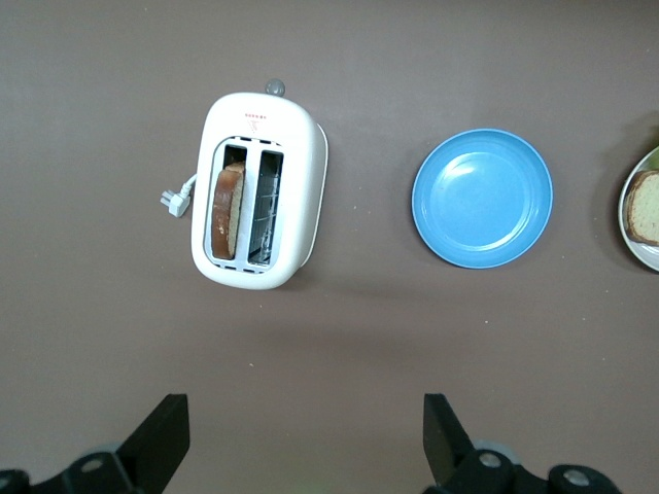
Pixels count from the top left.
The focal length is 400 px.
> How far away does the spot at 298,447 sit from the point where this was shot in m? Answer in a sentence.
The photo places the spot at 298,447 at a depth of 0.673 metres.
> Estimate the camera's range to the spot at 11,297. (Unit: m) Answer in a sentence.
Seen from the camera, the spot at 11,297 lies at a depth of 0.662 metres.
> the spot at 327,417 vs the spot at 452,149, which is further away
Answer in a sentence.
Of the pair the spot at 327,417 and the spot at 452,149, the one farther out is the spot at 327,417.
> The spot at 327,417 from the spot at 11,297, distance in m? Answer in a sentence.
The actual distance between the spot at 327,417 and the spot at 11,297 is close to 0.565 metres.
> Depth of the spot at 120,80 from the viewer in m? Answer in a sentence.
Judging by eye, the spot at 120,80 is 0.598 metres from the camera.
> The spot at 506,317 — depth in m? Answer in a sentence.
The spot at 506,317 lies at roughly 0.617 metres from the camera.
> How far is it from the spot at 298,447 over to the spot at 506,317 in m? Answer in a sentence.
The real-world distance between the spot at 298,447 and the spot at 506,317 is approximately 0.404 metres.
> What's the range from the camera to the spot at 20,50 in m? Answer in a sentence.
The photo places the spot at 20,50 at a depth of 0.600 metres.
